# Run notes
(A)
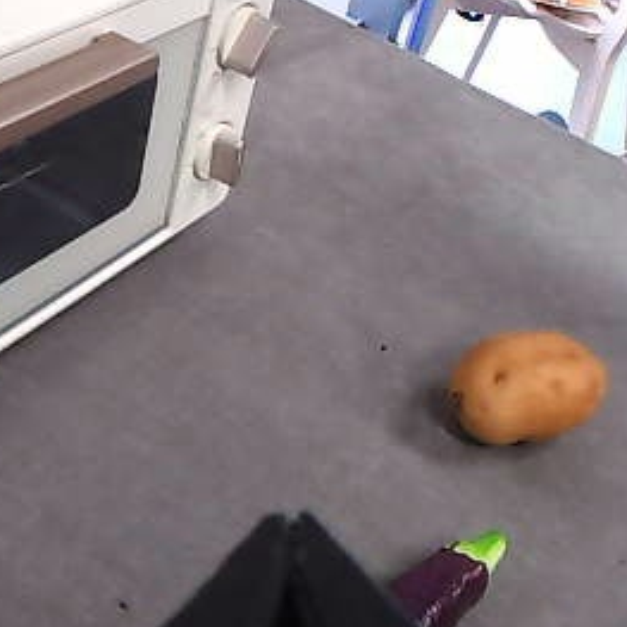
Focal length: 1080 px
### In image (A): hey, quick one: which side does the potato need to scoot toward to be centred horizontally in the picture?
left

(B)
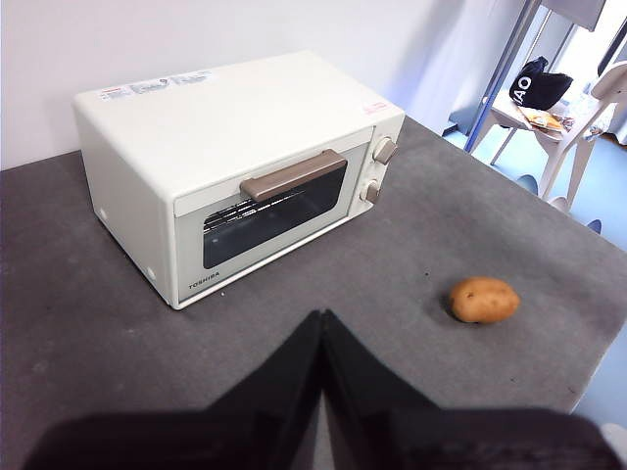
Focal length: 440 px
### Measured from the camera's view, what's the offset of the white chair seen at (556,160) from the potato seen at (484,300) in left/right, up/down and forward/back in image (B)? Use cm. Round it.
right by 73 centimetres; up by 39 centimetres; forward by 122 centimetres

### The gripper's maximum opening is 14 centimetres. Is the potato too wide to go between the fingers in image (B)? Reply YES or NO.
NO

